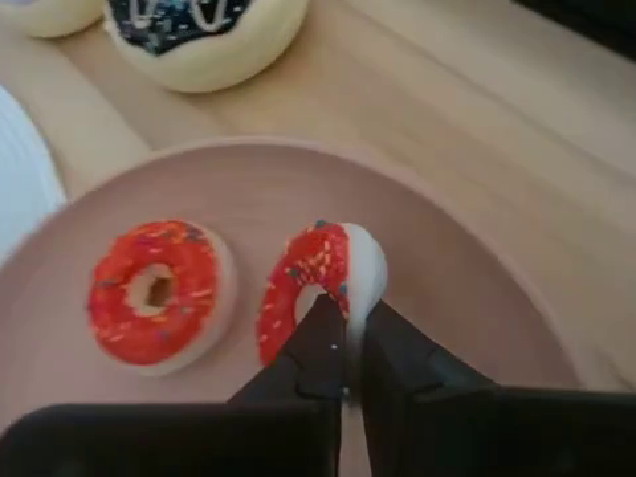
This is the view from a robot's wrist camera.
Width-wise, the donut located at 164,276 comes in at 4.6 centimeters.
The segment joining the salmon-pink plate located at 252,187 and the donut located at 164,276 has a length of 4.1 centimeters.
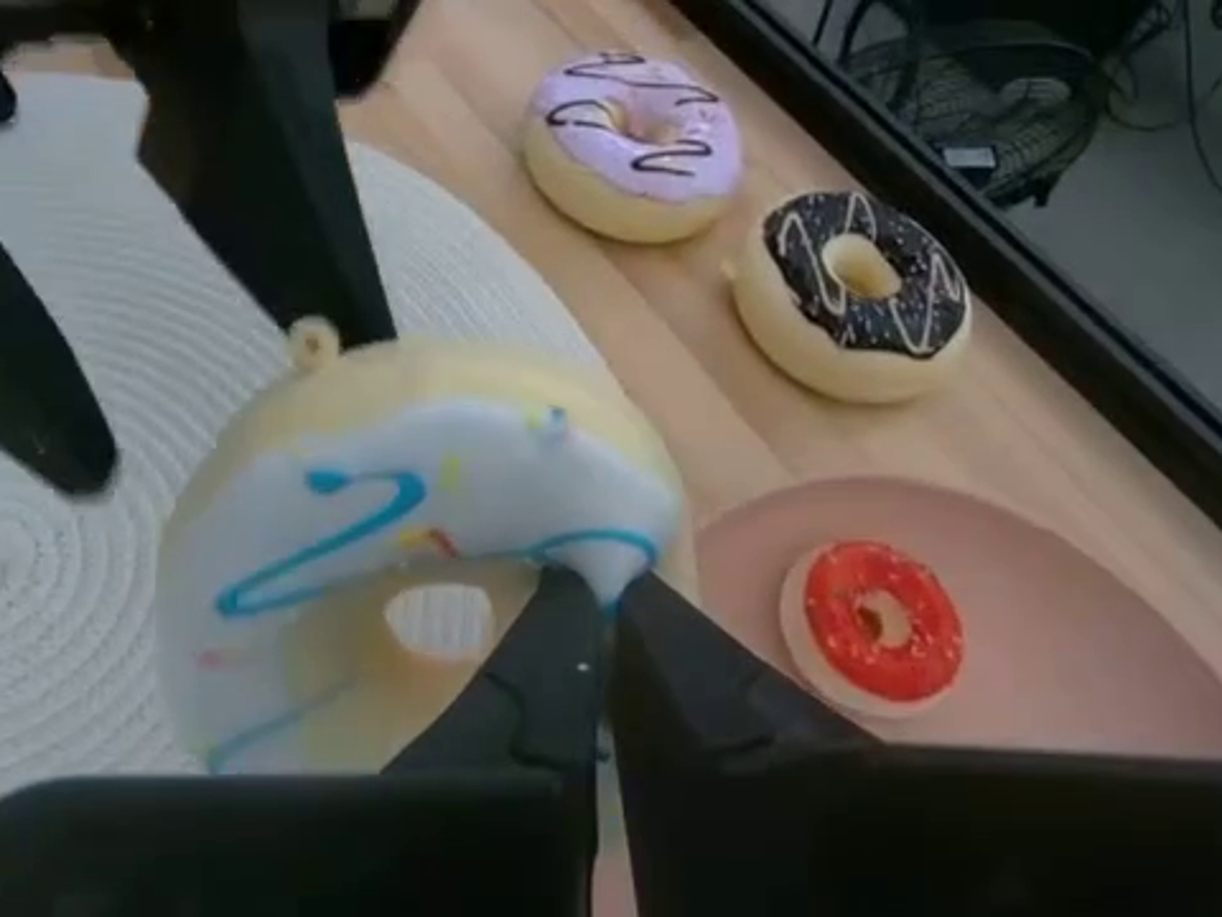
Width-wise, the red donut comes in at 4.9 centimeters.
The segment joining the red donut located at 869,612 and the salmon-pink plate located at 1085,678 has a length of 7.8 centimeters.
